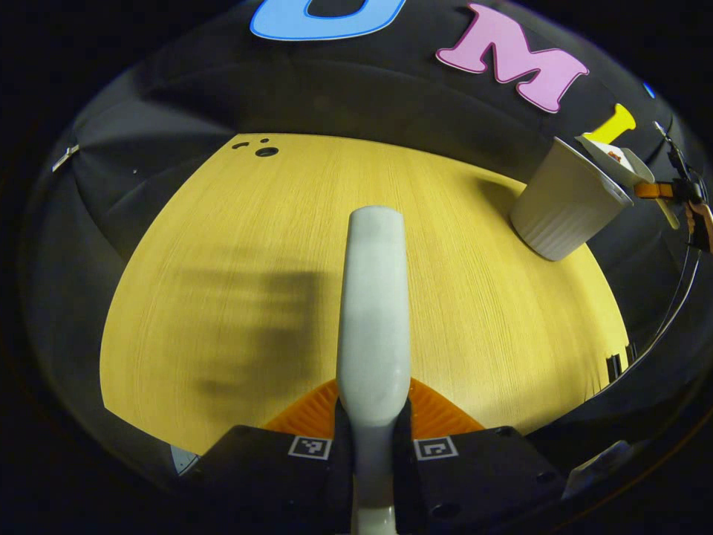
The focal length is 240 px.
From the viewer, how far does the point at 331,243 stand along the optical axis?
34.1cm

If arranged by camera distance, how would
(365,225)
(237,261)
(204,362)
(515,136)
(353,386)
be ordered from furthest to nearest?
1. (515,136)
2. (237,261)
3. (204,362)
4. (365,225)
5. (353,386)

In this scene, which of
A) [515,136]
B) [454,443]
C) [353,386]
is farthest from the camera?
[515,136]

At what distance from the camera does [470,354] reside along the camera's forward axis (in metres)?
0.258

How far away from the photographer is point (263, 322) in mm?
255

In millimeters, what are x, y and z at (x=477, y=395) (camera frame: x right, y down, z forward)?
(145, 177, 222)

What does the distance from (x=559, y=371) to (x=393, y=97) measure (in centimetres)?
74.3

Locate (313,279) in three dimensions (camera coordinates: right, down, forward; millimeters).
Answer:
(-56, 17, 300)

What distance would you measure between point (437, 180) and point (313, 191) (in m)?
0.292

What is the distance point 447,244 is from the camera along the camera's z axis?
0.374 m

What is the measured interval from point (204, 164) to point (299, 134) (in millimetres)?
290

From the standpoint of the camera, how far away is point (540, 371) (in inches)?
9.54

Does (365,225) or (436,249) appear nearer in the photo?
(365,225)

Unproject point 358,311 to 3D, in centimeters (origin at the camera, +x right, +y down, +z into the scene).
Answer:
(0.1, 2.4, 11.4)

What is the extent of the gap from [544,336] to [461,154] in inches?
23.38

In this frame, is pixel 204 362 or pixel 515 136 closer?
pixel 204 362

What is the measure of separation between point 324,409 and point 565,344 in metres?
0.423

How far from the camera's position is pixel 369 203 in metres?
0.411

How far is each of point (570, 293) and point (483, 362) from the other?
0.310 metres

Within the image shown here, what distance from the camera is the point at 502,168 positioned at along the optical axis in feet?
1.944

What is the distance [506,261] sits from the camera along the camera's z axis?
1.215 ft

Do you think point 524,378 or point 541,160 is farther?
point 541,160

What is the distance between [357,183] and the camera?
1.463 feet
